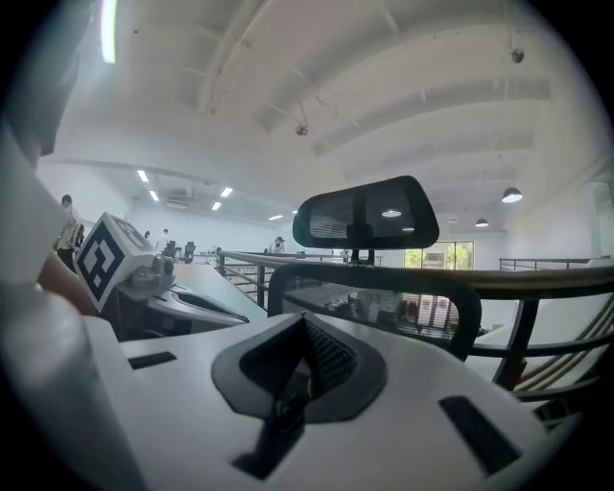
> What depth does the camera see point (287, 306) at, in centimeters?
About 42.7 centimeters.
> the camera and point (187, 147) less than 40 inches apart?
no
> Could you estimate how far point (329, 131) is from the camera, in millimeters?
Its depth is about 2721 millimeters.
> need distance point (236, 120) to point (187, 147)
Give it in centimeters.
Best guess: 111.1 centimeters.
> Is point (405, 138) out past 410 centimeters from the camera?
no
